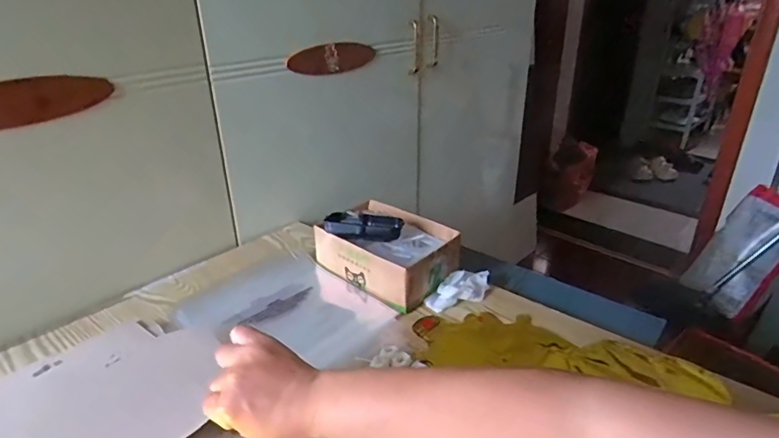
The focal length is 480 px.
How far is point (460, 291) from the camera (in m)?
0.649
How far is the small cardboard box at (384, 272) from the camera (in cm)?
70.1
